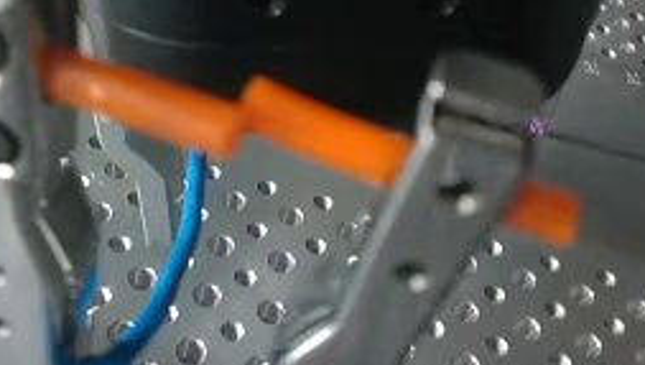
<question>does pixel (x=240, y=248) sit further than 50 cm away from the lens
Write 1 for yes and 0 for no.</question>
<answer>0</answer>
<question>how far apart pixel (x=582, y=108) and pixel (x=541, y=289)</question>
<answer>10.9 cm</answer>
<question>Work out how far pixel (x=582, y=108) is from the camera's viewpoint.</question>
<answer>34.2 cm</answer>
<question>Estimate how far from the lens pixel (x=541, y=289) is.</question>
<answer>26.5 cm</answer>
